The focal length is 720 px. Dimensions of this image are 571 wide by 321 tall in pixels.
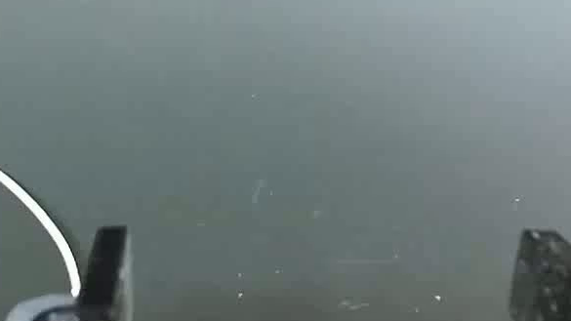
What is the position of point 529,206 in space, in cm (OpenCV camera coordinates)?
(14.2, 2.8, 44.6)

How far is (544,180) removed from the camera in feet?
1.46

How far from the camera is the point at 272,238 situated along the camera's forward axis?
1.465 ft

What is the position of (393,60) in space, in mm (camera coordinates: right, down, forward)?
(62, -59, 432)

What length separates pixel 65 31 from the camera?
42.5 centimetres

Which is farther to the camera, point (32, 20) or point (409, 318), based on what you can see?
point (409, 318)

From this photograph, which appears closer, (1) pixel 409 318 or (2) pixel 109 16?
(2) pixel 109 16

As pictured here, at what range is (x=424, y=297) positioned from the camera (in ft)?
1.49

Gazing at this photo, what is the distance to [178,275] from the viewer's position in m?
0.45

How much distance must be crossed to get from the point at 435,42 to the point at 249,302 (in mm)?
194

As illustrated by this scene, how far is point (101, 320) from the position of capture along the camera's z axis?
11.4 cm

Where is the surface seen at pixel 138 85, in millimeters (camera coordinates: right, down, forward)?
(-90, -46, 431)

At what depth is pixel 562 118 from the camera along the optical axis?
0.44 metres

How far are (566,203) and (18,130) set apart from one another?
0.33 meters

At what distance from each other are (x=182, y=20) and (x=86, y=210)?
5.24 inches

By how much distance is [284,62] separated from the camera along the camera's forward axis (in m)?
0.43

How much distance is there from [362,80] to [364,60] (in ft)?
0.04

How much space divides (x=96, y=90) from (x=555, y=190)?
0.921ft

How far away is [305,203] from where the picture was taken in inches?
17.47

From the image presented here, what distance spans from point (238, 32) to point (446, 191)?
0.513 ft
